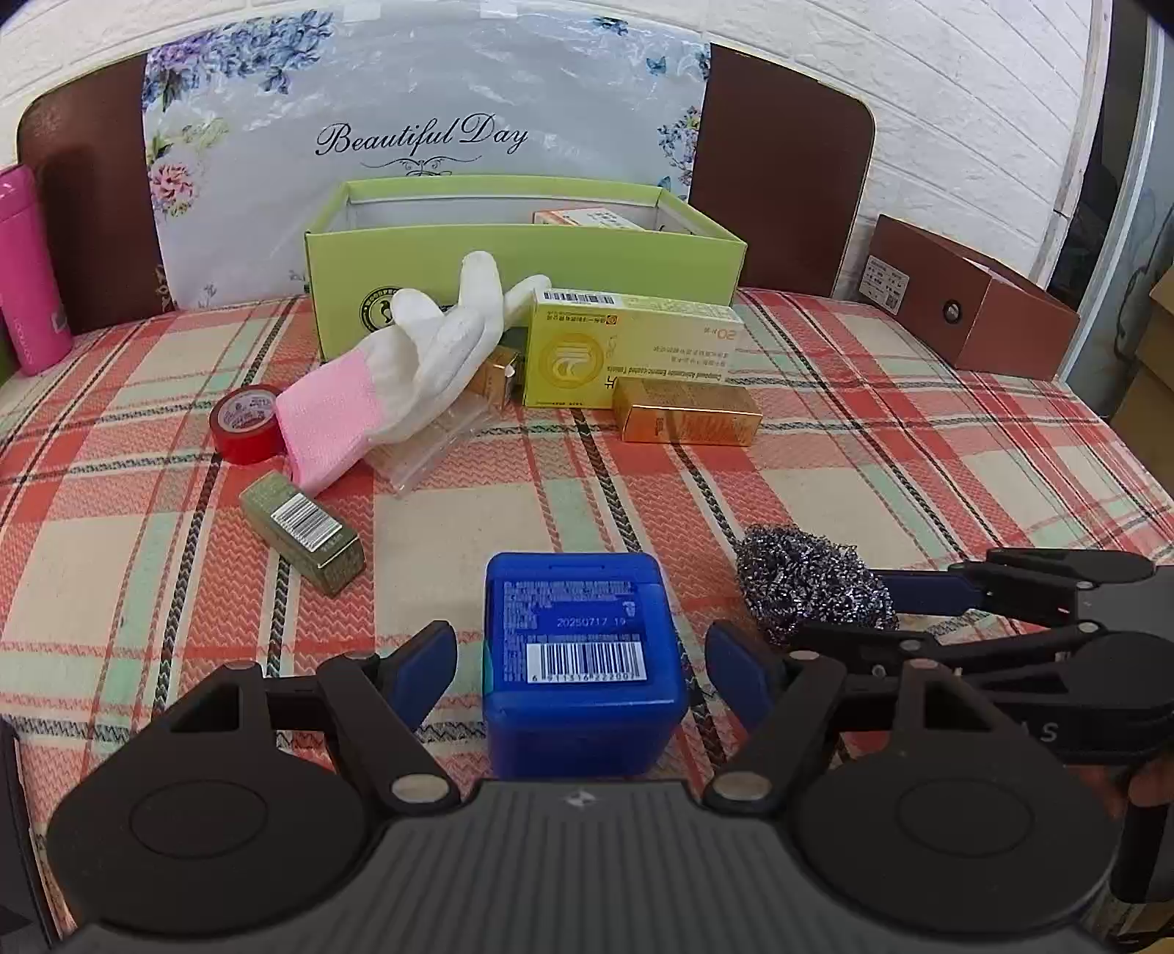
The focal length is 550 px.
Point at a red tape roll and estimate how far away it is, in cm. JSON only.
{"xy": [246, 435], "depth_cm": 23.7}
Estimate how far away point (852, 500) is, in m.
0.288
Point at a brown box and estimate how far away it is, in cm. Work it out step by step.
Location: (654, 412)
Edges: (685, 444), (689, 382)
Size in pixels = √((689 - 685)² + (444 - 382)²) = 62 px
Physical size ≈ 3.5 cm
Distance = focal length × physical size / size in pixels = 550 × 3.5 / 62 = 31.0 cm
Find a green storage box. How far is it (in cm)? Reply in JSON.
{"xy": [381, 236], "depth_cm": 26.4}
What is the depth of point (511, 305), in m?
0.270
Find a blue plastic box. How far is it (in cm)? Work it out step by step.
Location: (580, 684)
Edges: (483, 665), (680, 665)
Size in pixels = 680 - 483 = 197 px
Physical size ≈ 4.9 cm
Distance = focal length × physical size / size in pixels = 550 × 4.9 / 197 = 13.7 cm
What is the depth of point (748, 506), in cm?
26.9
